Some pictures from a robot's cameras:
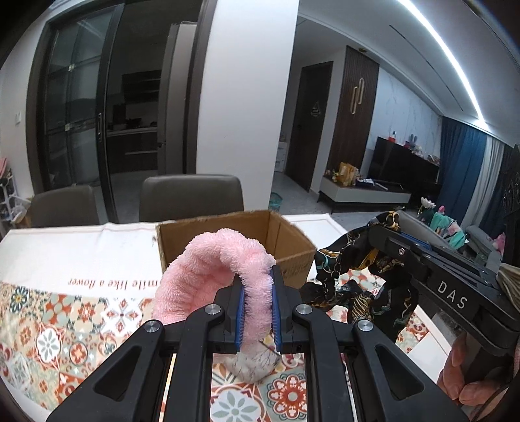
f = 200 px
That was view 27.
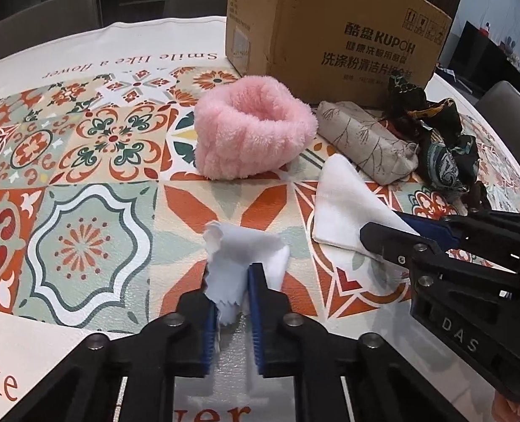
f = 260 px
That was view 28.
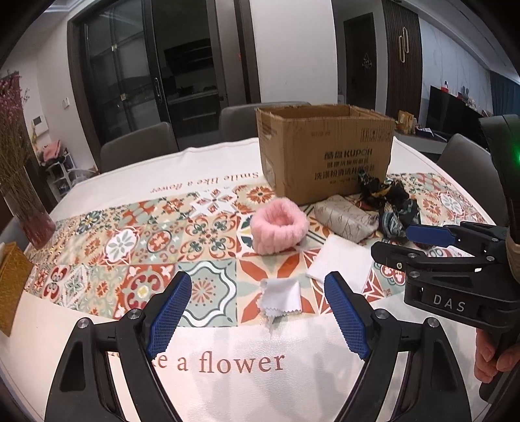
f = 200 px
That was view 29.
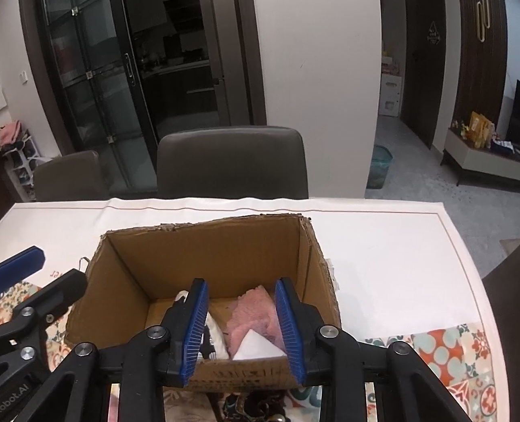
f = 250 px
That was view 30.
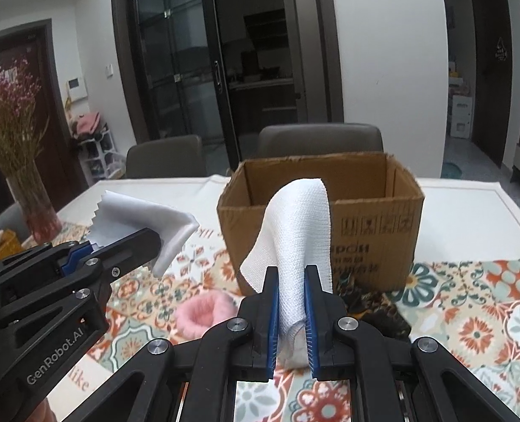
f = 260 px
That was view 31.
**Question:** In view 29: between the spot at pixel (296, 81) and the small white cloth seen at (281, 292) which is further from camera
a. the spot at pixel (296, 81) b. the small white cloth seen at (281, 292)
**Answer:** a

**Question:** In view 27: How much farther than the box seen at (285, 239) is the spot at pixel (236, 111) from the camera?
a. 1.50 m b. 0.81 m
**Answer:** b

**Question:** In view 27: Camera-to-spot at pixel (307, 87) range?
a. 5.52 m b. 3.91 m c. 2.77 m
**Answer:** c

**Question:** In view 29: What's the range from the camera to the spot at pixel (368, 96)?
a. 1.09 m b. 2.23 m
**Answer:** b

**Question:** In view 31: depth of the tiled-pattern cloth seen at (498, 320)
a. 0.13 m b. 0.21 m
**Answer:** b

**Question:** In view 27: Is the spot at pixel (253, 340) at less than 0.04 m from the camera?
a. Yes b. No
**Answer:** b

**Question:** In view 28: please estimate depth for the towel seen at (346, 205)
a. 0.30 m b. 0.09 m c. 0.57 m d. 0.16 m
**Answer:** d

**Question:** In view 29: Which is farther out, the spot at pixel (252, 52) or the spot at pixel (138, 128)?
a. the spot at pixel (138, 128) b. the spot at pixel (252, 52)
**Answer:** a

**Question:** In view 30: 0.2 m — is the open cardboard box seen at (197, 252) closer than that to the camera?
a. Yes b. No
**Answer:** b

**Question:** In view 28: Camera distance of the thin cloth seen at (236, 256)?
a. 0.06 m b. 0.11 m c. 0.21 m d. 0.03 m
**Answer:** b

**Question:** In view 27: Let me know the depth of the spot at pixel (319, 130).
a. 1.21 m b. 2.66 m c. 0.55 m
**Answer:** b

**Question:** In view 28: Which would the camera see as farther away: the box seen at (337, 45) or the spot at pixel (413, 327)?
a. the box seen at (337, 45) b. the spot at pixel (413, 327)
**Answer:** a

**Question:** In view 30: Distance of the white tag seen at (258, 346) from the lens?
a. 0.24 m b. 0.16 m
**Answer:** a

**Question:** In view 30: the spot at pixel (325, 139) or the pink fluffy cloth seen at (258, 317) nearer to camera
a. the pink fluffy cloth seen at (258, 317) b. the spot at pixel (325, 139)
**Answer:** a

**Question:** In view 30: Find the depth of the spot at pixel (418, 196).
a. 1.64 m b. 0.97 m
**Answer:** a

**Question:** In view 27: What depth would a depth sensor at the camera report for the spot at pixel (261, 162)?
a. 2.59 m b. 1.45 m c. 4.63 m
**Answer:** b

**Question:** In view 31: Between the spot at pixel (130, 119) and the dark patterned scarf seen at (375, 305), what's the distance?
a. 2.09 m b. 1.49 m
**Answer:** a

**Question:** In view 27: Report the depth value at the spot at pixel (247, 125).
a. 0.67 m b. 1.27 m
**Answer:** b

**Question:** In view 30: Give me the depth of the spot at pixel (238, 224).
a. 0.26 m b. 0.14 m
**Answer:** a

